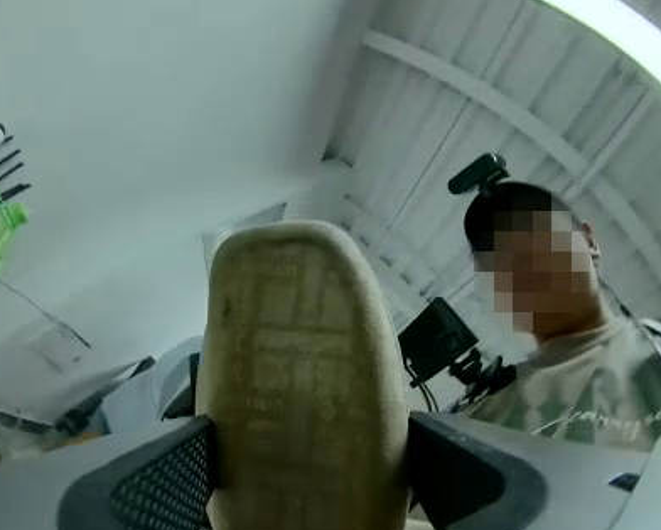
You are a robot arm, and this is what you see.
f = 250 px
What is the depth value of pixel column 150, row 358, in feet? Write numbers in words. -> Five feet.
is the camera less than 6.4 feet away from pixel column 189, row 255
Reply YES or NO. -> YES.
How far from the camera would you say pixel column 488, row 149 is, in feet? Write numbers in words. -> Four feet.
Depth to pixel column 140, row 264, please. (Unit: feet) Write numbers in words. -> Three feet.
